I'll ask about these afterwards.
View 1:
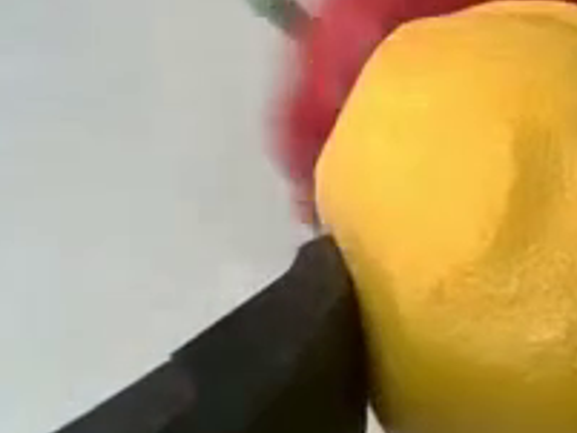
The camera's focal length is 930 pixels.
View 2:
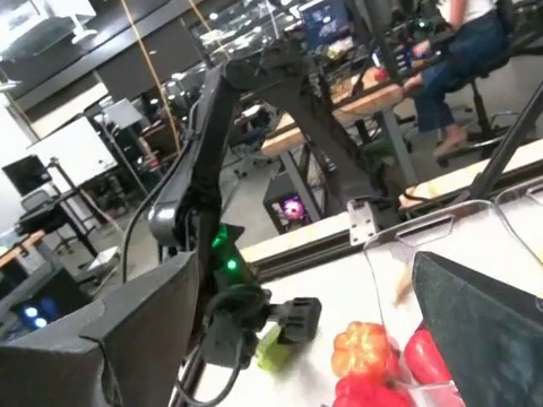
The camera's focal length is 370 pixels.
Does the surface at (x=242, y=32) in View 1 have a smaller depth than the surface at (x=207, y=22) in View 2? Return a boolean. true
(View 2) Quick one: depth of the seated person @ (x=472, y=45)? 206.4 cm
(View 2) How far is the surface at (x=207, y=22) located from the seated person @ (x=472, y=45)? 311.1 cm
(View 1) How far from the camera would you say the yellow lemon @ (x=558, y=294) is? 7.7 cm
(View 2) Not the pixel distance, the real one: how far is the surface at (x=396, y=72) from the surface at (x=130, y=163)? 366.3 cm
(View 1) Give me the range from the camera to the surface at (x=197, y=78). 24.9 cm
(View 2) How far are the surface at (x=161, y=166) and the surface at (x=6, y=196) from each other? 174.5 cm
